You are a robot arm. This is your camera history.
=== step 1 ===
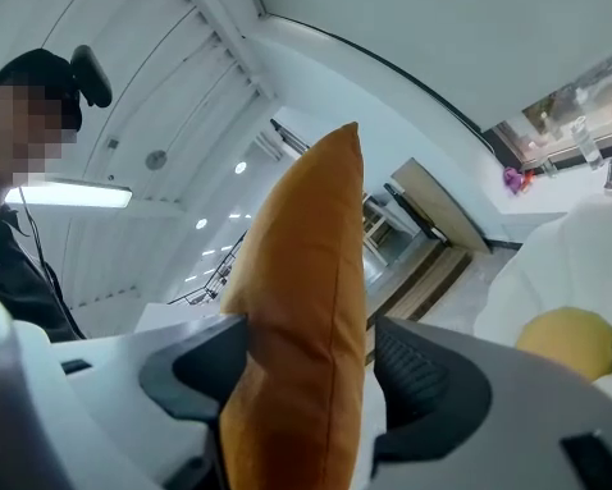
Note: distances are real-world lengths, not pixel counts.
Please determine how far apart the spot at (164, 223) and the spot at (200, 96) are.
approx. 182 centimeters
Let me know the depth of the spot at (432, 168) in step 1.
approx. 112 centimeters
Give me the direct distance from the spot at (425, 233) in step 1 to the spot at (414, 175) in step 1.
approx. 90 centimeters
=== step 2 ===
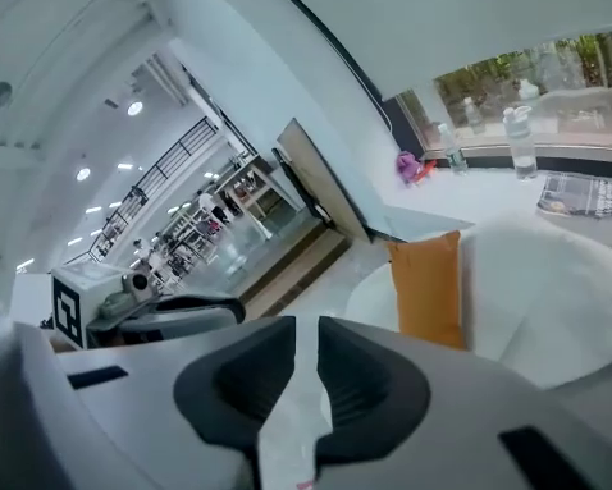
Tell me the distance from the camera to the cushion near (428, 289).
approx. 41 centimeters
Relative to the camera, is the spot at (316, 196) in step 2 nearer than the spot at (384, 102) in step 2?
no
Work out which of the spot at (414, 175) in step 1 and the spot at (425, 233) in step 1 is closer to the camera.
the spot at (414, 175) in step 1
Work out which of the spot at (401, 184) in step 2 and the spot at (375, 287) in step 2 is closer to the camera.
the spot at (375, 287) in step 2
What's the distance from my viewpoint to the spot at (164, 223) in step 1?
approx. 245 centimeters
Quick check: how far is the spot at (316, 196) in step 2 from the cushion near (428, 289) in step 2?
approx. 153 centimeters
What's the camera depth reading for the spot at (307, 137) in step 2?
approx. 104 centimeters
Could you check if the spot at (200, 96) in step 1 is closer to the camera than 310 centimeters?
yes
